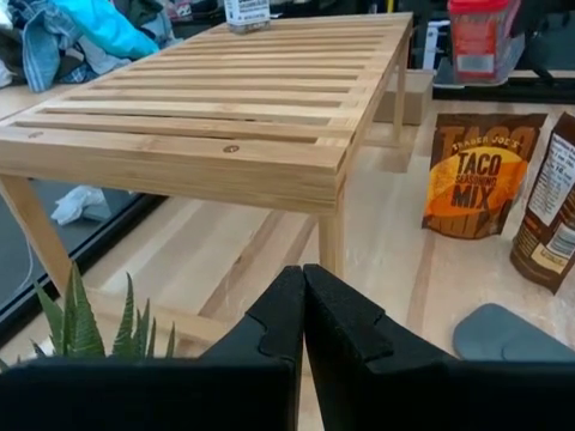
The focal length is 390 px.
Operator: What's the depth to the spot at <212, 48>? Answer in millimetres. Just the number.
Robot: 420
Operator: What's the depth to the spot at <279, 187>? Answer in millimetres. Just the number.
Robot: 189
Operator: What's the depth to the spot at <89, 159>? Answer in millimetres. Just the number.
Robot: 224
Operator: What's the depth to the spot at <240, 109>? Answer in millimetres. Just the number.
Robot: 246
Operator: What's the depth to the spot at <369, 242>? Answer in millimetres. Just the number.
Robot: 410
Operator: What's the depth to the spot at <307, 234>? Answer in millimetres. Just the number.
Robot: 433
